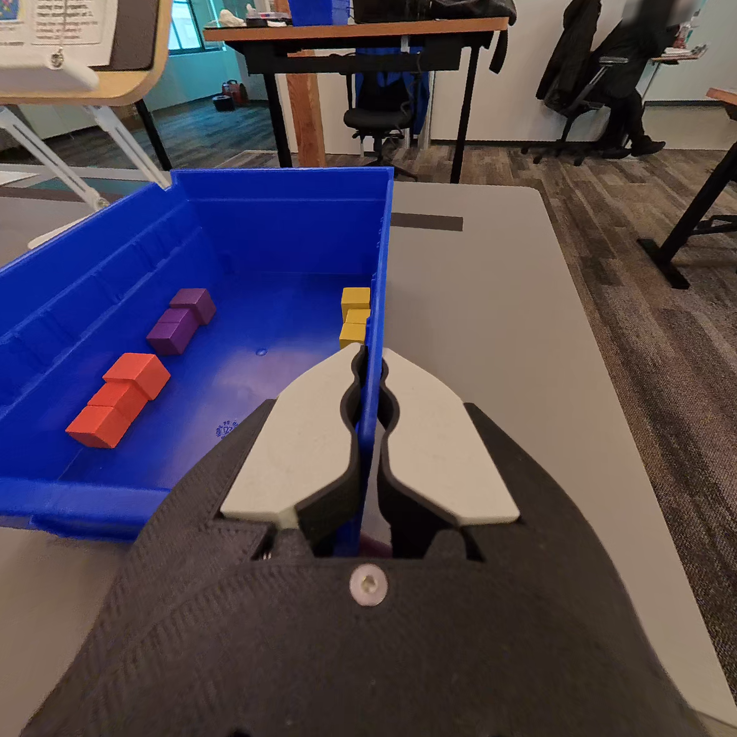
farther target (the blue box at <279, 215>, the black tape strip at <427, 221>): black tape strip
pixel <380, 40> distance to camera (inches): 50.5
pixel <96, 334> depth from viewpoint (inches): 8.5
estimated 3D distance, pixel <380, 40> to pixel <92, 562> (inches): 72.9
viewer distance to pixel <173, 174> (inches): 11.4
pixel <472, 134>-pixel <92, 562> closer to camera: pixel <92, 562>
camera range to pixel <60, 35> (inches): 11.2
